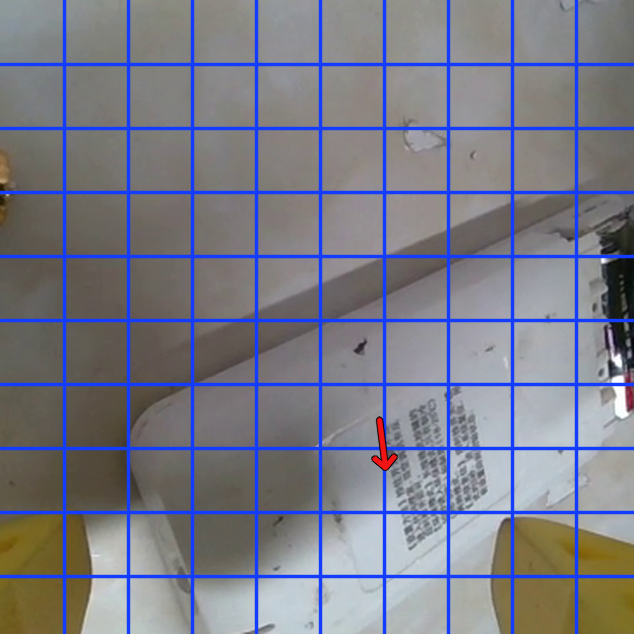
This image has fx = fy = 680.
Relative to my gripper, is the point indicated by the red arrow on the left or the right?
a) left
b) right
b
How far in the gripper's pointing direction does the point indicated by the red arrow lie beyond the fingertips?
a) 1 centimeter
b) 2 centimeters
b
